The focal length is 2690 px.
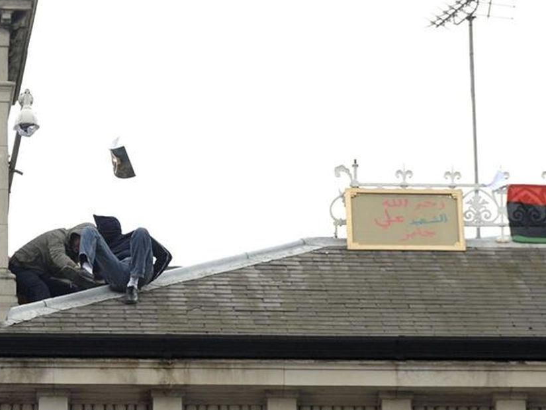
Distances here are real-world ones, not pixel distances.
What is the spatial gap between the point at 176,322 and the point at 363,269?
2.98 metres

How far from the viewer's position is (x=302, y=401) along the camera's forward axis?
32.0 metres

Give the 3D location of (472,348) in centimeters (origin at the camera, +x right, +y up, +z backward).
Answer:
(238, -170, -3207)

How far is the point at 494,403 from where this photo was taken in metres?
32.2

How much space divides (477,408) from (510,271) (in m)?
3.12

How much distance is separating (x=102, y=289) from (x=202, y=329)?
1.66 metres

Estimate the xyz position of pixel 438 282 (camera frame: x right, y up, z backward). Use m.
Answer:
(2.11, -0.99, -34.35)

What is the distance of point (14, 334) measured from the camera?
103 ft

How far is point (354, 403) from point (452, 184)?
4.52 meters

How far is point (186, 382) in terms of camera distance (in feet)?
104

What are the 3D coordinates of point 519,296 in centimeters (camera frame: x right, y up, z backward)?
(312, -116, -3413)

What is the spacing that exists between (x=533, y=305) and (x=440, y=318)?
53.7 inches

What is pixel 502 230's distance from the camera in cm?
3575

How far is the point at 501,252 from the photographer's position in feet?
116

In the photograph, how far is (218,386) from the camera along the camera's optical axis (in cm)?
3172

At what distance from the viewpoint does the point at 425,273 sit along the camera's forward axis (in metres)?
34.6

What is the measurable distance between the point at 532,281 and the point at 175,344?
541cm

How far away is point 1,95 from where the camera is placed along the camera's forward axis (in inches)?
1358
